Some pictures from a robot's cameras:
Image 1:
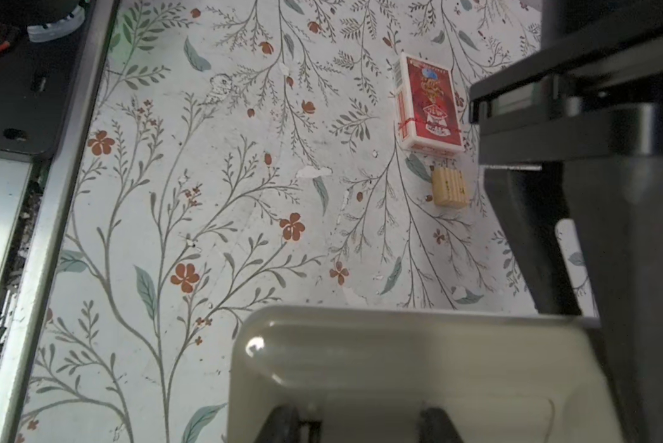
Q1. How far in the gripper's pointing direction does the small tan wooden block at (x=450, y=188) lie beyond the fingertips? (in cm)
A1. 27.8cm

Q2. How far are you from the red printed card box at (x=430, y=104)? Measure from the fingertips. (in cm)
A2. 33.2cm

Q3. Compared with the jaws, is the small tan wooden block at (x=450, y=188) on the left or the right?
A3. right

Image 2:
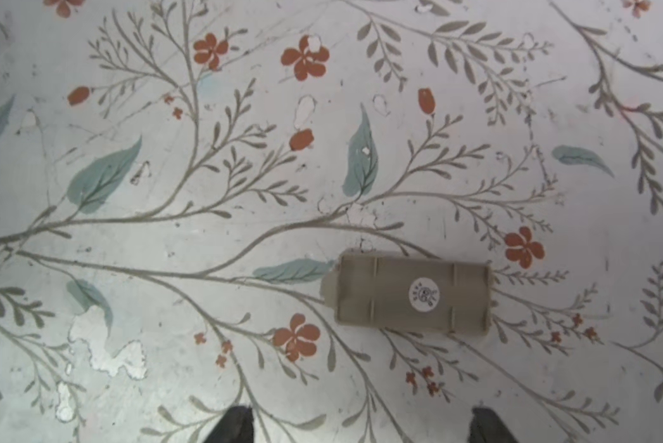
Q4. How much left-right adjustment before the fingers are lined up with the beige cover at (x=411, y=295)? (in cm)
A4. 2.0cm to the right

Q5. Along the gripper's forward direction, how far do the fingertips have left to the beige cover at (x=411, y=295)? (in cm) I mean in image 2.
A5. 5.8cm

